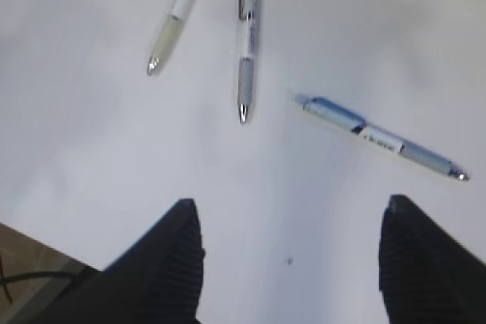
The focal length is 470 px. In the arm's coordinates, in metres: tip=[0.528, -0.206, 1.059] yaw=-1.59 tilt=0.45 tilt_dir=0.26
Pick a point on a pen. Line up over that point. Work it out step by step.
Pen: pixel (321, 107)
Going straight down, the gripper lands at: (325, 142)
Offset right in the image ~ -0.003 m
Offset up in the image ~ 0.028 m
Image right, in the arm's axes = (cos(yaw), sin(yaw)) = (cos(-1.59), sin(-1.59)) = (-0.019, -1.000)
Image up, in the arm's axes = (-sin(yaw), cos(yaw)) = (1.000, -0.019)
Move = offset right * image right + offset up * image up = -0.003 * (-0.019, -1.000) + 0.028 * (1.000, -0.019) = (0.028, 0.002) m
Target = tip + move = (0.528, -0.206) + (0.028, 0.002) = (0.556, -0.204) m
Distance to move = sqrt(0.028**2 + 0.002**2) = 0.028 m
Lined up before moving (within 0.02 m)? 0.028 >= 0.02, so no
